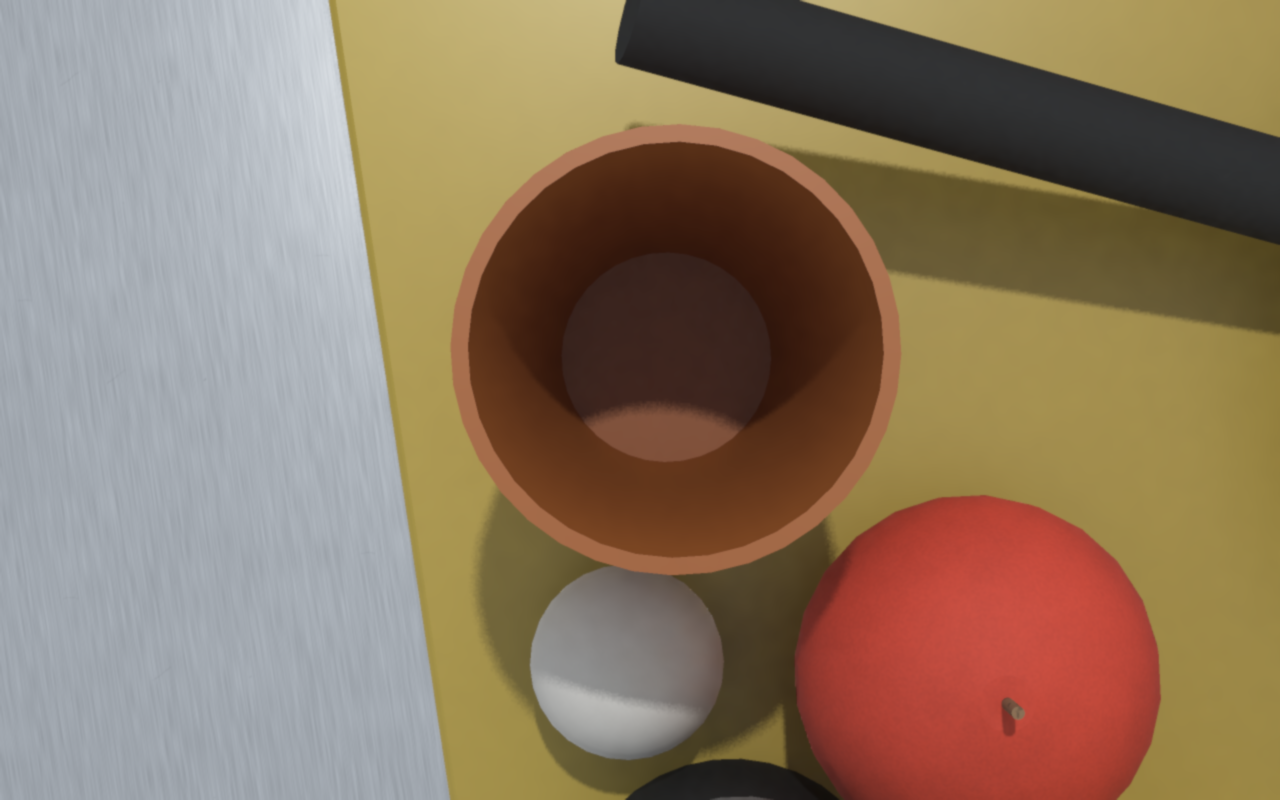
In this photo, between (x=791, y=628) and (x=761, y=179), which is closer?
(x=761, y=179)

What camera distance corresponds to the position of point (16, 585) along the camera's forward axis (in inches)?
41.95

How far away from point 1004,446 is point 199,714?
0.736 metres

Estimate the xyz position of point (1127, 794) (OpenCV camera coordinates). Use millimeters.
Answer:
(114, 92, 435)

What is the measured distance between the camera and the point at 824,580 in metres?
0.398

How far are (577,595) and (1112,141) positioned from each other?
0.482ft

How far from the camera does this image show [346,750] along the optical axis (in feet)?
3.500

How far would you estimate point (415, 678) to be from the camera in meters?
1.066

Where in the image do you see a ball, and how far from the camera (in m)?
(626, 663), 0.392 m

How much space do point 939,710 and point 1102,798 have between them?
0.041 meters

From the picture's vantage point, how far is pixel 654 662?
1.290 feet

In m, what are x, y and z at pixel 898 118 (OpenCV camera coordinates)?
(0.052, -0.056, 0.372)

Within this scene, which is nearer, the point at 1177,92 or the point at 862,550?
the point at 862,550

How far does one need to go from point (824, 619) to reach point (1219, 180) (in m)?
0.121

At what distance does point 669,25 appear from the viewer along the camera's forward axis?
359mm

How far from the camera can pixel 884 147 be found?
0.434 m

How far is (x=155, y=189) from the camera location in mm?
1063
